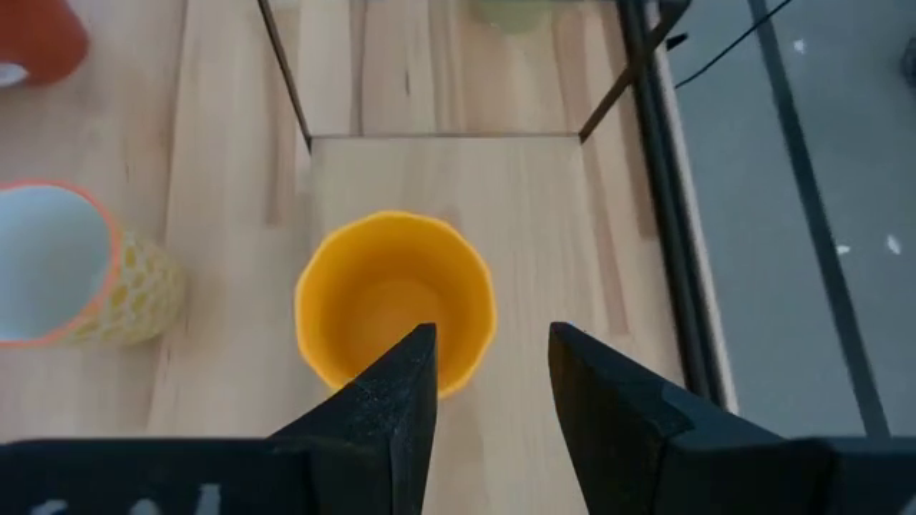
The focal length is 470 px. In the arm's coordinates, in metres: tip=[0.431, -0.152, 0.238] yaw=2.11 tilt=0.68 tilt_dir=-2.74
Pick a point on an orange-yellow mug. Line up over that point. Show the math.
Orange-yellow mug: pixel (394, 306)
Where the gripper would land: (432, 389)
Gap right in the image ≈ -0.029 m
Gap up in the image ≈ 0.050 m
Image right, in the arm's axes = (cos(yaw), sin(yaw)) = (cos(2.11), sin(2.11)) = (-0.513, 0.858)
Image up, in the arm's axes = (-sin(yaw), cos(yaw)) = (-0.858, -0.513)
Move = gap right × image right + gap up × image up = -0.029 × (-0.513, 0.858) + 0.050 × (-0.858, -0.513) = (-0.028, -0.051) m
Target = tip + move = (0.431, -0.152) + (-0.028, -0.051) = (0.403, -0.203) m
Length of the move = √((-0.028)² + (-0.051)²) = 0.058 m
Already lined up (within 0.02 m)? 0.058 ≥ 0.02, so no
